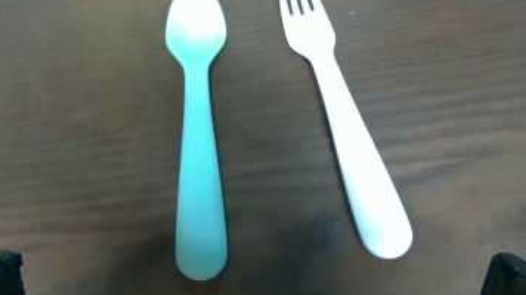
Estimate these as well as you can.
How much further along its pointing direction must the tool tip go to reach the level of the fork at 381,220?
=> Roughly 9.2 cm ahead of the tips.
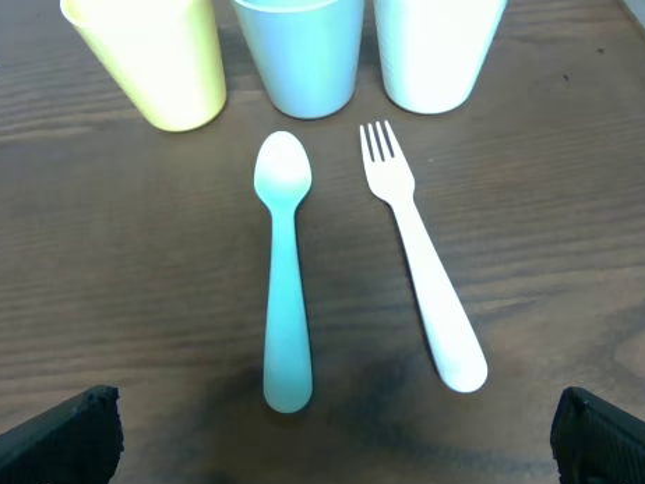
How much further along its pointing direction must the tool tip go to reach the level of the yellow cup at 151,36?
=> Roughly 18.1 cm ahead of the tips.
